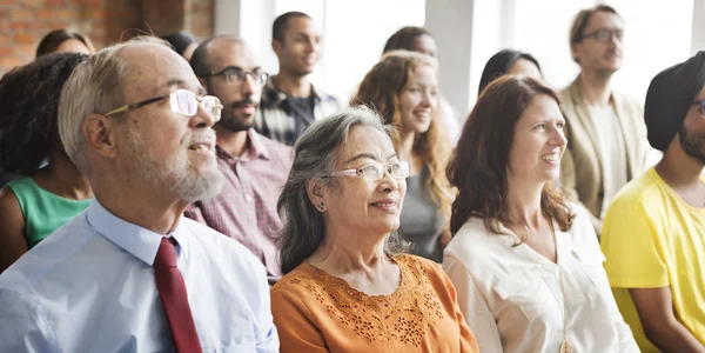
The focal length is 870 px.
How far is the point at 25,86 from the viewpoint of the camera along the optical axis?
229 centimetres

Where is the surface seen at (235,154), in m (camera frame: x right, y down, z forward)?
(-0.40, -0.07, 2.98)

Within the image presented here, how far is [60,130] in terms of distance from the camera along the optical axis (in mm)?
1658

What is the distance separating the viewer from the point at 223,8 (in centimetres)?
652

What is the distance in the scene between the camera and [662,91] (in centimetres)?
276

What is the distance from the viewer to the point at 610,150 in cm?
348

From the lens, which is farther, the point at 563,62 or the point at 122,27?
the point at 122,27

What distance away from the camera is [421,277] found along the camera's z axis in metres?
2.03

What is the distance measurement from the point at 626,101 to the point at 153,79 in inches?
101

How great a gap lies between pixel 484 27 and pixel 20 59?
11.6 feet

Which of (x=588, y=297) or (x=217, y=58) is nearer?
(x=588, y=297)

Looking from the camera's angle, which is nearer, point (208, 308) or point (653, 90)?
point (208, 308)

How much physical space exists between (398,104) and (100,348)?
1.86 meters

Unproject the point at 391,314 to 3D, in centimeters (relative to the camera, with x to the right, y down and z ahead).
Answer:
(9, 30, 191)

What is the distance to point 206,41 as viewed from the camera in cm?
322

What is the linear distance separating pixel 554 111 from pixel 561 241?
0.36 meters

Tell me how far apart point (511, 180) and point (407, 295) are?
61 centimetres

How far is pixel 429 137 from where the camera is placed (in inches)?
125

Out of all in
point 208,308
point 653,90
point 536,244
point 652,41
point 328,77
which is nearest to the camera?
point 208,308

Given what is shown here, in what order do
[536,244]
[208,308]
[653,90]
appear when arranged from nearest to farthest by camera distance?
[208,308], [536,244], [653,90]

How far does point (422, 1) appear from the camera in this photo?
5.15 m

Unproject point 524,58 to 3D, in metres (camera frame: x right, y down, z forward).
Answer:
(0.72, -0.49, 3.63)

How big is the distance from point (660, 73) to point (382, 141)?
3.96 ft
